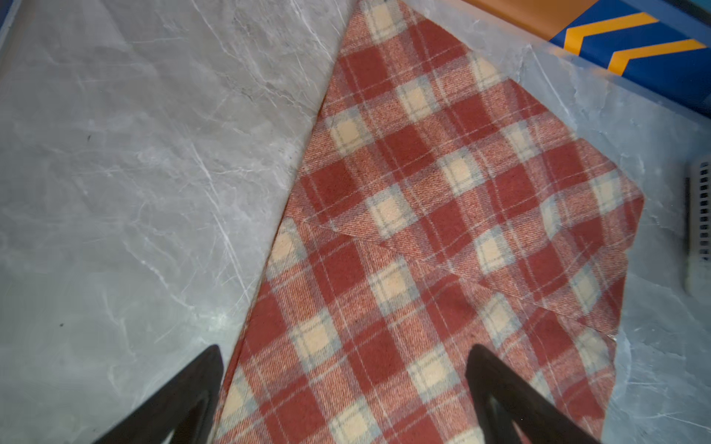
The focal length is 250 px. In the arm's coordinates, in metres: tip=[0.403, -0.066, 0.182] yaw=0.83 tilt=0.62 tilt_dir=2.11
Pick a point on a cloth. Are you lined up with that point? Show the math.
Cloth: pixel (455, 235)
Going straight down, the gripper lands at: (312, 292)
Gap right in the picture: about 0.160 m
Gap up in the picture: about 0.055 m
Picture right, in the arm's axes = (cos(yaw), sin(yaw)) = (cos(0.83), sin(0.83)) = (0.675, 0.738)
Picture up, in the arm's axes = (-sin(yaw), cos(yaw)) = (-0.738, 0.675)
Move = gap right * picture right + gap up * picture up = 0.160 * (0.675, 0.738) + 0.055 * (-0.738, 0.675) = (0.067, 0.155) m
New position = tip + move = (0.403, -0.066) + (0.067, 0.155) = (0.470, 0.089) m
Distance to move = sqrt(0.067^2 + 0.155^2) = 0.169 m
Lined up (within 0.02 m)? 0.169 >= 0.02, so no
